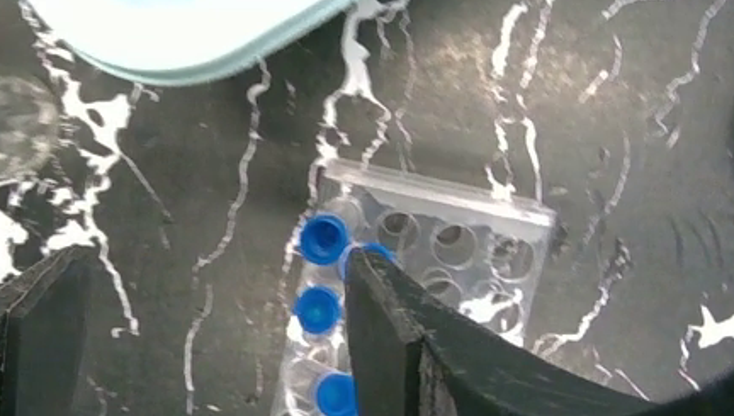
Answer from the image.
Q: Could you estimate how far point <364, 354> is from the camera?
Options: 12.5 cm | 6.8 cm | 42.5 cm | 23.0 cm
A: 12.5 cm
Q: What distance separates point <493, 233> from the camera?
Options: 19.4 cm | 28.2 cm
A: 28.2 cm
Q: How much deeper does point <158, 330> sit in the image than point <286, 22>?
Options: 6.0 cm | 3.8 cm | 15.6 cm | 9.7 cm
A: 15.6 cm
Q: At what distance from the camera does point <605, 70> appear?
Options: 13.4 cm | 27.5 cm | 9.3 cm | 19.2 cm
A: 27.5 cm
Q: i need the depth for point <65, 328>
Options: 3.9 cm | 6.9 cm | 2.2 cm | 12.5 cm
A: 12.5 cm
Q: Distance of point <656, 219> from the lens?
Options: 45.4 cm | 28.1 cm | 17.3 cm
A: 28.1 cm
